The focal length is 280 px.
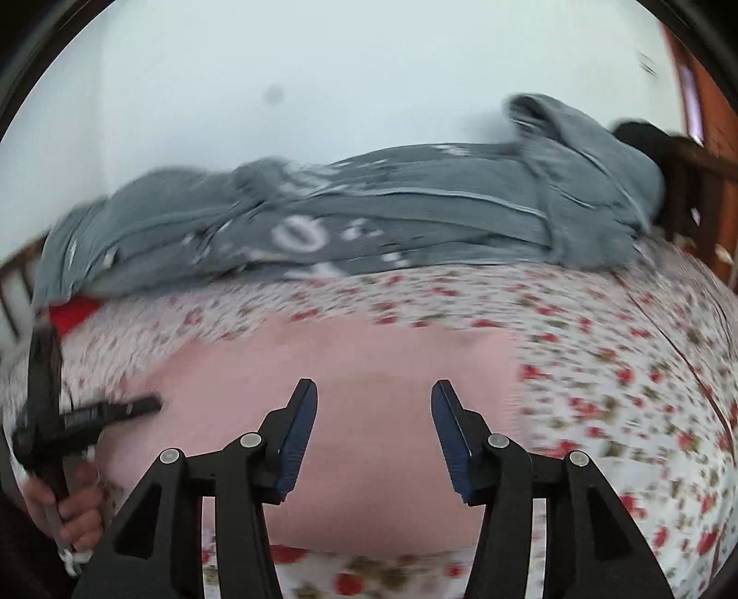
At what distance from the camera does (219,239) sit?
0.493 metres

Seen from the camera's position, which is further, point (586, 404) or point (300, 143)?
point (300, 143)

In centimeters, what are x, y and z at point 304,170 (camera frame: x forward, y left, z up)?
(61.2, 16.9, 34.7)

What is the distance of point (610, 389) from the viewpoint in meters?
0.197

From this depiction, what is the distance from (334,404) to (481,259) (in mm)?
362

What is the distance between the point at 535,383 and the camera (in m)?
0.229

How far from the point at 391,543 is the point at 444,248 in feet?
1.450

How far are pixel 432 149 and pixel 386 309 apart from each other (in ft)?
1.555

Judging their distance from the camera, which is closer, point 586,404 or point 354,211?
point 586,404

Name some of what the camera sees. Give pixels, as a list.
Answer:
- flowered bedsheet [623,368]

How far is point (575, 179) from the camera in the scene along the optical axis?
0.372 meters

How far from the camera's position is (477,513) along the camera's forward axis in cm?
14.1

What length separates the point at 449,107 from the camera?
61.7cm

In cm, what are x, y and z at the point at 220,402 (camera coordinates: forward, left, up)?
(25.1, 15.8, -9.0)

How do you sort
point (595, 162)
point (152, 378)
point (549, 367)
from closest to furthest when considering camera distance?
point (549, 367) → point (152, 378) → point (595, 162)

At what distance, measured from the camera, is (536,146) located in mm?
418

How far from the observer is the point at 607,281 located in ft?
1.248

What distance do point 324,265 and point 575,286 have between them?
0.437m
